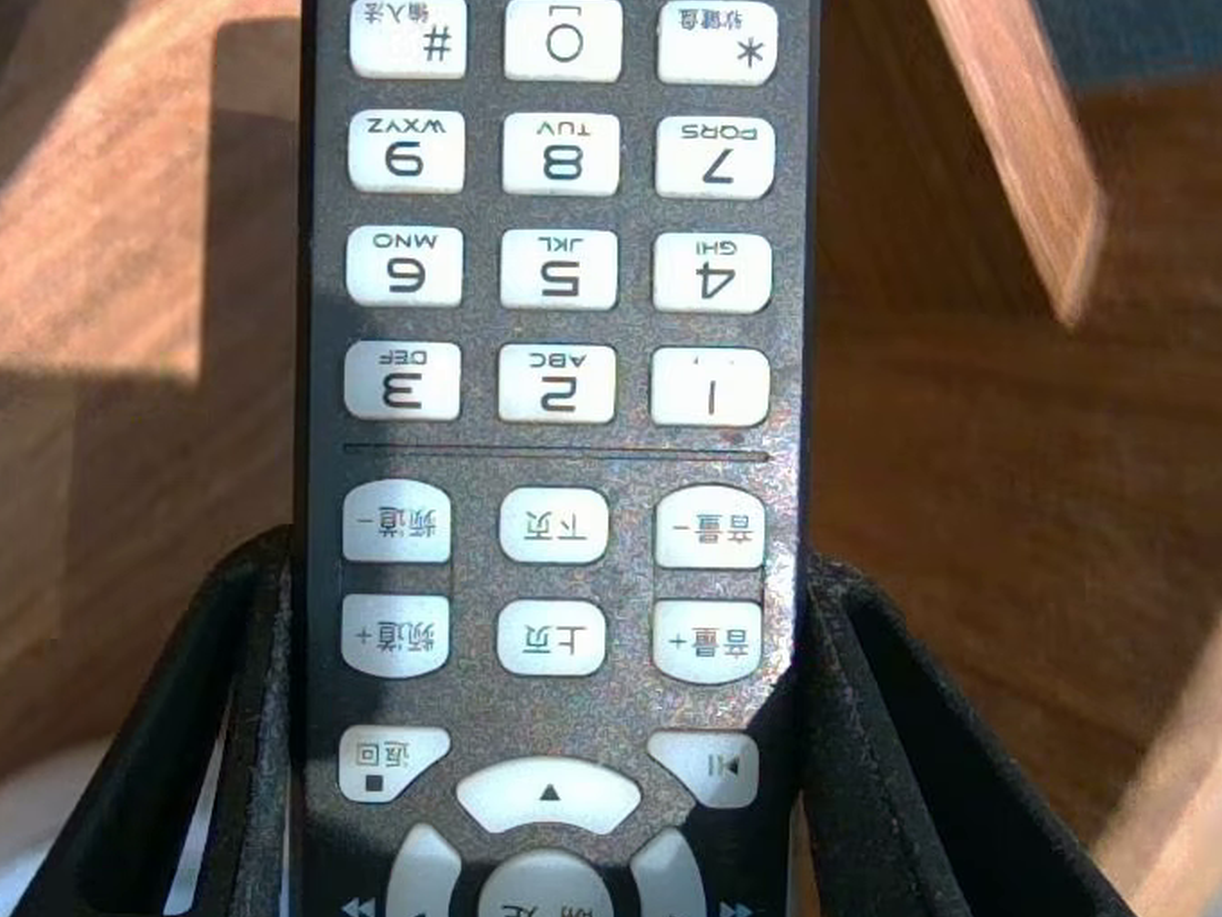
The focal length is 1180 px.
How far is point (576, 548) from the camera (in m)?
0.09
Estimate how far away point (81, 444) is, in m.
0.19
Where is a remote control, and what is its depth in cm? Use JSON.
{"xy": [555, 90], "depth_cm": 8.9}
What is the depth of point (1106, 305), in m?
0.16
